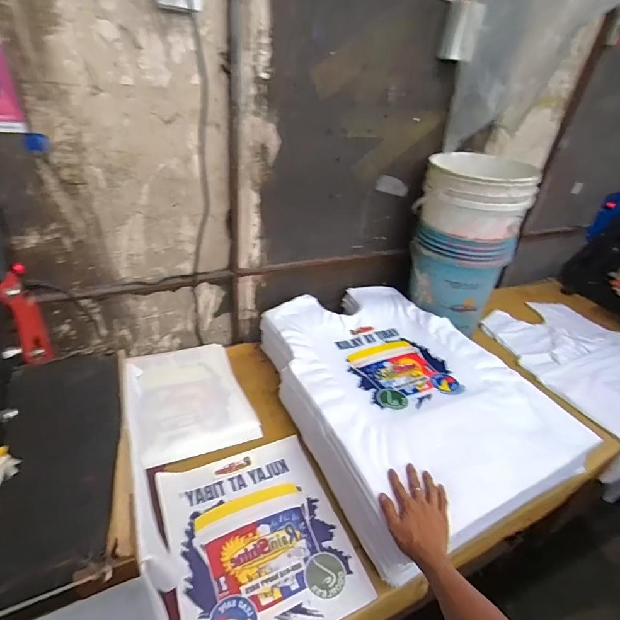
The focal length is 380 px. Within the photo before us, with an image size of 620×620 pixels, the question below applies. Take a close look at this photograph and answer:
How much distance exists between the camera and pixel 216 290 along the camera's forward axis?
1.082 meters

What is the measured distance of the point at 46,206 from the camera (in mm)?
791

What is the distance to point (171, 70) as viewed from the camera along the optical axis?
77.7cm

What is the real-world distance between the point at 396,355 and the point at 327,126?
2.184 feet

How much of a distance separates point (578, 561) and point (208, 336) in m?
1.645

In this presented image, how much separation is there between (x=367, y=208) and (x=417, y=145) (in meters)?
0.233

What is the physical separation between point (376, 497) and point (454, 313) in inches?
27.48

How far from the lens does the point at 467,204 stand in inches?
40.23

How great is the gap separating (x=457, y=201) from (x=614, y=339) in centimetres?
83.9

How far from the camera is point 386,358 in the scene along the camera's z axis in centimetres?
102.8

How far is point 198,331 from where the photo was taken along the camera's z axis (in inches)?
44.41

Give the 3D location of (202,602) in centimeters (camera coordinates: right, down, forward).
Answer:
(-17.6, 47.9, 61.6)

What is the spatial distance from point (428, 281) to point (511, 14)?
28.73 inches

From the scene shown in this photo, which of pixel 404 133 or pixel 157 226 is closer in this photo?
pixel 157 226

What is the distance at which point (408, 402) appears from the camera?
88.6 centimetres

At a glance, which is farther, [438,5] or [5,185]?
[438,5]

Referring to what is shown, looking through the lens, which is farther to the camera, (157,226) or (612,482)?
(612,482)

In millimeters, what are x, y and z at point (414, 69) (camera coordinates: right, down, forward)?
(290, -663, 1037)

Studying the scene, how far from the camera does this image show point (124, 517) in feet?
1.467

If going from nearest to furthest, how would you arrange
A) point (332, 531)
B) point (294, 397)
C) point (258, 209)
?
point (332, 531) → point (294, 397) → point (258, 209)

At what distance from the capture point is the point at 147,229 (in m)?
0.920

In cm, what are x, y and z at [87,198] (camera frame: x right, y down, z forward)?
(-48.9, -24.5, 82.5)

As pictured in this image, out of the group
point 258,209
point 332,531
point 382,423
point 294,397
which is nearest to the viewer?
point 332,531
